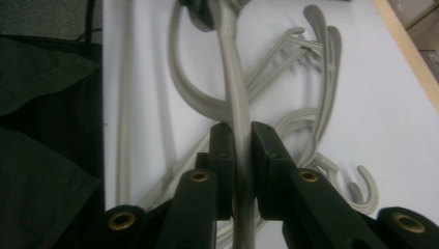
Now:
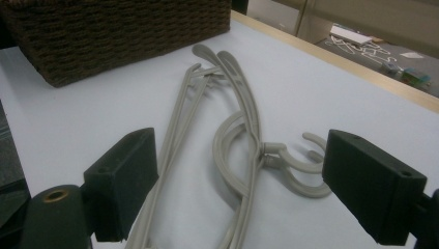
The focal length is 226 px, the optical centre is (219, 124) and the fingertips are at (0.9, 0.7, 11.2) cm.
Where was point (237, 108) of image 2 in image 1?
[314, 101]
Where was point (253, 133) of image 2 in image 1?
[316, 137]
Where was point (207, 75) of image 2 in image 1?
[304, 47]
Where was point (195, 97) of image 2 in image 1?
[281, 65]
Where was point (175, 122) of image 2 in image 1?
[250, 83]
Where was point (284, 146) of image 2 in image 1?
[336, 169]
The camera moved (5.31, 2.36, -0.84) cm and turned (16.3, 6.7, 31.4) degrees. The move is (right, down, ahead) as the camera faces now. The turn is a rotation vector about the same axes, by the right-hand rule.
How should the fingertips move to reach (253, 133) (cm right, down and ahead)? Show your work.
Same point in image 1: (316, 137)
Lens distortion: small
Corrected for the turn = (316, 137) rotated by (-16.3, -6.7, -31.4) degrees = (299, 153)
Disparity in x = 299 − 253 = 46 px
Pixels from centre = 299 − 219 = 80 px
Depth = (focal length × move right − pixels from centre × move ahead) / disparity = (226 × 5.31 − 80 × (-0.84)) / 46 = (1200.06 − (-67.2)) / 46 = 1267.26 / 46 = 27.5 cm
Right of the camera = (x − centre x) × depth / focal length = (253 − 219) × 27.5 / 226 = 4.1 cm
Down from the camera = (y − centre y) × depth / focal length = (133 − 124) × 27.5 / 226 = 1.1 cm
From the fingertips = (right, down, depth) − fingertips = (4.1, 1.1, 27.5) − (0.9, 0.7, 11.2) = (3.2, 0.4, 16.3) cm
Between the fingers? no
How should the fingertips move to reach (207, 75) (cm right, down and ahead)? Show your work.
Same point in image 1: (304, 47)
Lens distortion: small
Corrected for the turn = (304, 47) rotated by (-16.3, -6.7, -31.4) degrees = (240, 90)
Disparity in x = 240 − 207 = 33 px
Pixels from centre = 240 − 219 = 21 px
Depth = (focal length × move right − pixels from centre × move ahead) / disparity = (226 × 5.31 − 21 × (-0.84)) / 33 = (1200.06 − (-17.64)) / 33 = 1217.7 / 33 = 36.9 cm
Right of the camera = (x − centre x) × depth / focal length = (207 − 219) × 36.9 / 226 = -2.0 cm
Down from the camera = (y − centre y) × depth / focal length = (75 − 124) × 36.9 / 226 = -8.0 cm
From the fingertips = (right, down, depth) − fingertips = (-2.0, -8.0, 36.9) − (0.9, 0.7, 11.2) = (-2.9, -8.7, 25.7) cm
Between the fingers? no
